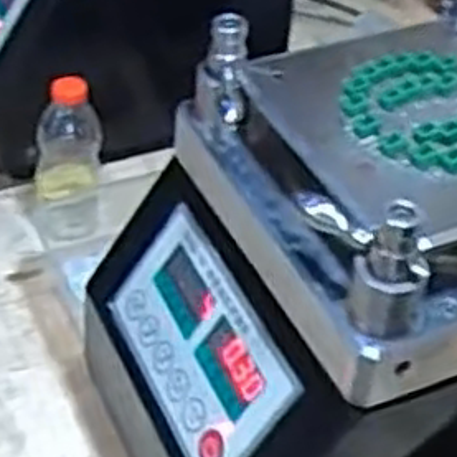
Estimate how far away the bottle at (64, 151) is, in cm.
85.1
